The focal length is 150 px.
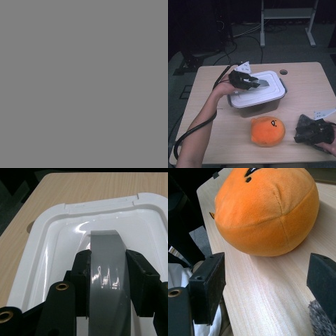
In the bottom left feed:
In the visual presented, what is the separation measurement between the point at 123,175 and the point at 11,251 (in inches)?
14.83

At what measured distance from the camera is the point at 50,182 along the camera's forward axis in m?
0.507

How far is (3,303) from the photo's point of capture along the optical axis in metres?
0.295

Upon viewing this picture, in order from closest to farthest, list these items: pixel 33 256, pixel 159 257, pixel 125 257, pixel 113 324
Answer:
pixel 113 324
pixel 125 257
pixel 159 257
pixel 33 256

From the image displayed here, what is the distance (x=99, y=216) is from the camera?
0.207 metres

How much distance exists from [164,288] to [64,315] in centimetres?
4.7

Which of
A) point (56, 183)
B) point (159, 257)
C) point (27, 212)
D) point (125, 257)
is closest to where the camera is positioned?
point (125, 257)

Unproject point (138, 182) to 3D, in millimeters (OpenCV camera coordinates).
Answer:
(154, -198, 419)

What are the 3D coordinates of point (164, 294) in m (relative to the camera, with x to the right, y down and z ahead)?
(0.035, 0.019, 0.064)

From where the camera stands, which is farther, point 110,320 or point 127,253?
point 127,253

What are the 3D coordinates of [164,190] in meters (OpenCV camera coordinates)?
(0.211, -0.162, 0.381)

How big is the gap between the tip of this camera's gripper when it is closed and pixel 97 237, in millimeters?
30

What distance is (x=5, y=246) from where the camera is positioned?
38.1cm

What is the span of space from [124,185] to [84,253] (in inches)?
15.48

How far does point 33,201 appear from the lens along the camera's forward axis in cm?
46.5

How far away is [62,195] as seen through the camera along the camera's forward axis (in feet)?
1.486

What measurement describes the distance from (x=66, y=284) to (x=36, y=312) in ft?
0.057

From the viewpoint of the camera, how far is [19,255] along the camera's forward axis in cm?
35.3

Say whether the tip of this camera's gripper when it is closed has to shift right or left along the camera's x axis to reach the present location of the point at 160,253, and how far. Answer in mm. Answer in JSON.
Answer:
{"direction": "right", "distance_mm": 66}

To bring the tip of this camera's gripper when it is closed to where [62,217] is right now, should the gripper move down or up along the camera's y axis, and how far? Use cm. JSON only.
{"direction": "up", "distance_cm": 5.6}

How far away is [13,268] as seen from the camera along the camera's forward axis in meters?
0.338

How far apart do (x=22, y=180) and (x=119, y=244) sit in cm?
164.4

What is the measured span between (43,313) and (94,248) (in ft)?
0.219

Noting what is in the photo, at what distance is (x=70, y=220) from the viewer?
21.5 centimetres

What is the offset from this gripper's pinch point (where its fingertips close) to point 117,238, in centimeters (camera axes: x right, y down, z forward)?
(1.2, -1.9, 1.7)

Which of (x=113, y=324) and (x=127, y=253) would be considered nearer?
(x=113, y=324)

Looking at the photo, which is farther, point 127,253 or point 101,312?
point 127,253
